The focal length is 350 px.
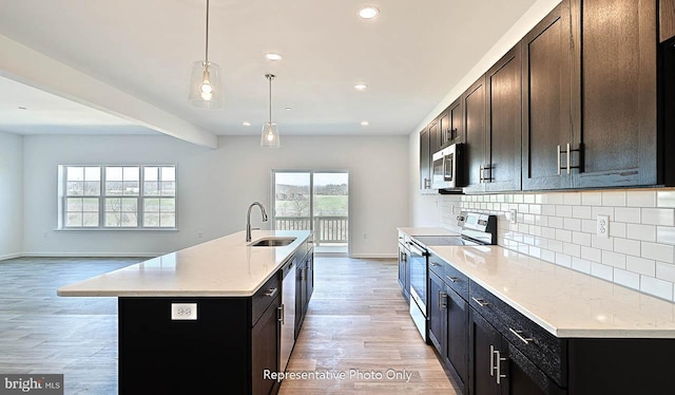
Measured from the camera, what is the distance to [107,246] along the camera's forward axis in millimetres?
7543

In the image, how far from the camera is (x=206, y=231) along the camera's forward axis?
7535 millimetres

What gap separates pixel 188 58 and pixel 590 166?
3217 mm

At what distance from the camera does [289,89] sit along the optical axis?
163 inches

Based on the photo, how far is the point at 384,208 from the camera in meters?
7.47

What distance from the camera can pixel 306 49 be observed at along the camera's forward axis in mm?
3004

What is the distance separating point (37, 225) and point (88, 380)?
6.96 metres

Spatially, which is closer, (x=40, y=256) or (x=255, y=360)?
(x=255, y=360)

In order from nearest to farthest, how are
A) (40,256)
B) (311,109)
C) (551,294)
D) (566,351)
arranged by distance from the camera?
(566,351) → (551,294) → (311,109) → (40,256)

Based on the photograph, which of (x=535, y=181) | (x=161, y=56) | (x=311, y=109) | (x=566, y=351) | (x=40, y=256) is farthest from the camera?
(x=40, y=256)

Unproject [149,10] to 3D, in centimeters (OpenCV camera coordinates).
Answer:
(-128, -128, 238)

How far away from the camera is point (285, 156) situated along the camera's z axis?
746 cm

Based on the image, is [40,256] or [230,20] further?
[40,256]

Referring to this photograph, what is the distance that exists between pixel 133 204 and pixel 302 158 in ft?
12.7

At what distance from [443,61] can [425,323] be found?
2.41 meters

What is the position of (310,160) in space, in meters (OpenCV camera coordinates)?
(-0.58, -0.80, 7.47)

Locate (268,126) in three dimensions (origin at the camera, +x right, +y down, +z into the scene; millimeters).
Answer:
(-768, -792, 3875)

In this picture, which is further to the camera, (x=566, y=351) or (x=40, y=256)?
(x=40, y=256)

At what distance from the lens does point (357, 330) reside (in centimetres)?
343

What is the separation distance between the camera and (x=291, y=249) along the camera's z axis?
9.14ft

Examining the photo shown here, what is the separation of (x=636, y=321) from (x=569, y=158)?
0.68 m

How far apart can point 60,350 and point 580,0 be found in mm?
4307

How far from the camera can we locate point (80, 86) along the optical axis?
3604mm
